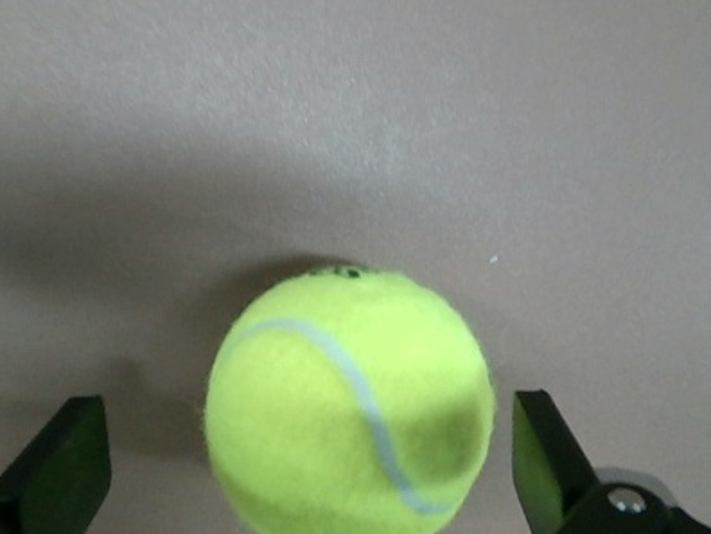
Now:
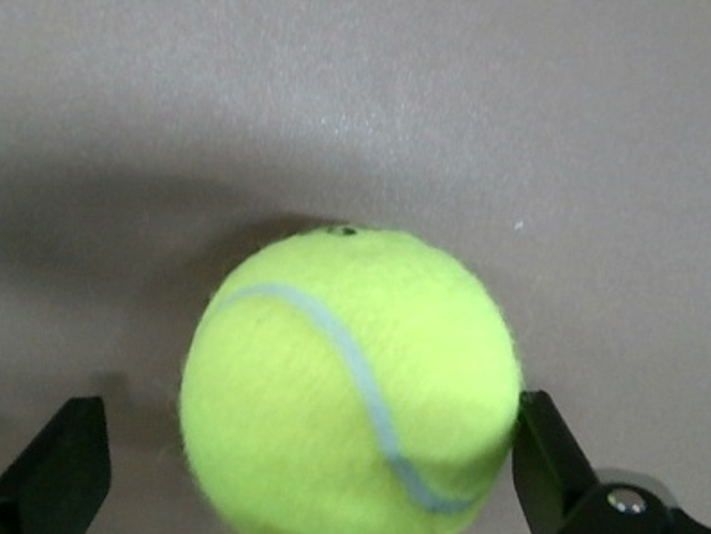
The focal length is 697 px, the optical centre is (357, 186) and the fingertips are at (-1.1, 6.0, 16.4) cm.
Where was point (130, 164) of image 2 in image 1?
[136, 177]
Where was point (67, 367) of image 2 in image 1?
[78, 354]
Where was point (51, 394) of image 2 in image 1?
[61, 379]
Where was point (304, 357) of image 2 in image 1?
[318, 384]
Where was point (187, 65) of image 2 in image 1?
[186, 85]
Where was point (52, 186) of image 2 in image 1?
[64, 195]
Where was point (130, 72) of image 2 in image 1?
[130, 91]
